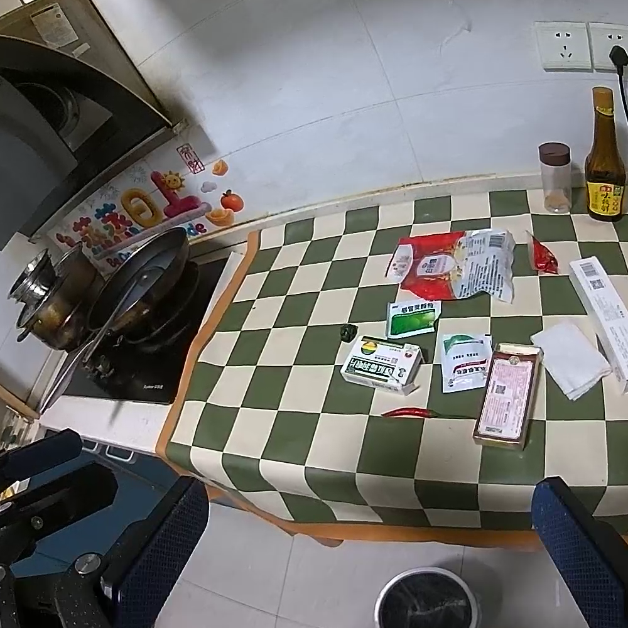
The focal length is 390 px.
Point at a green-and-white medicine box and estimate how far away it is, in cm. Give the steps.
Location: (383, 367)
Edges: (346, 358), (418, 371)
Size in the image = √((418 − 346)² + (371 − 358)²) = 73 px
Actual size ≈ 10.6 cm
Depth = focal length × actual size / size in the image = 390 × 10.6 / 73 = 56.6 cm
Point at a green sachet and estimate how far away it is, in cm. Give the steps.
Location: (411, 318)
Edges: (386, 321), (439, 316)
Size in the image = √((439 − 386)² + (321 − 316)²) = 53 px
Actual size ≈ 8.3 cm
Depth = focal length × actual size / size in the image = 390 × 8.3 / 53 = 61.1 cm
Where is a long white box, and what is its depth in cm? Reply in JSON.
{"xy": [612, 326], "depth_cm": 42.7}
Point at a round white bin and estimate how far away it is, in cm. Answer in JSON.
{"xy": [427, 611], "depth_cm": 92.3}
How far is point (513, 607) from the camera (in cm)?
91.7
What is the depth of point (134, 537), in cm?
7.8
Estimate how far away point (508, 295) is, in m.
0.554
